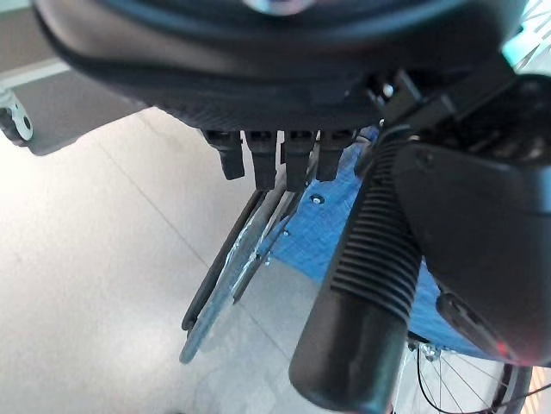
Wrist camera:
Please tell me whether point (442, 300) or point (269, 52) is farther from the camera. point (442, 300)
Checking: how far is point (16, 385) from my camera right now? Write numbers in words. fifty-three centimetres
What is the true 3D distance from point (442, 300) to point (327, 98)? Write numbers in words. eight centimetres
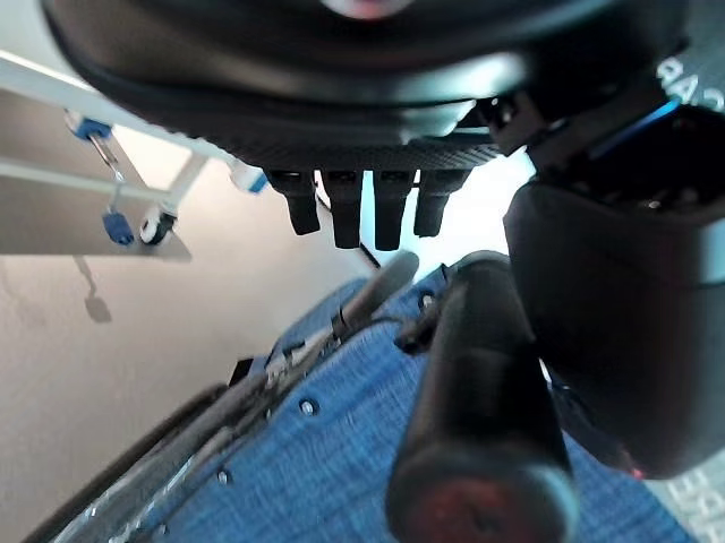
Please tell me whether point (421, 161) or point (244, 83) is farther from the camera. point (421, 161)
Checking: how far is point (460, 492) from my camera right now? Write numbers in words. six centimetres
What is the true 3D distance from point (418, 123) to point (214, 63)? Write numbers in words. three centimetres
